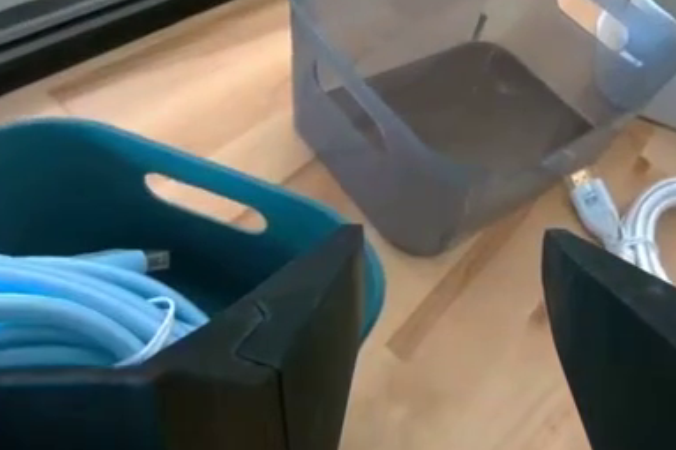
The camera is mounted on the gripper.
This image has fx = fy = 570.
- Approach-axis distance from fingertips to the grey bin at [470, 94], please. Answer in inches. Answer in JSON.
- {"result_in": 10.9}
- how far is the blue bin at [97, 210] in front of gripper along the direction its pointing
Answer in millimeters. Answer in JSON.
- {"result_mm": 98}
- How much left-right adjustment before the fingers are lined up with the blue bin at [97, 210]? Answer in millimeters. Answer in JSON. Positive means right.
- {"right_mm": -126}
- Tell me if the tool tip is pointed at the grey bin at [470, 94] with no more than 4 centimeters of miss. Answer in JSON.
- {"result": false}
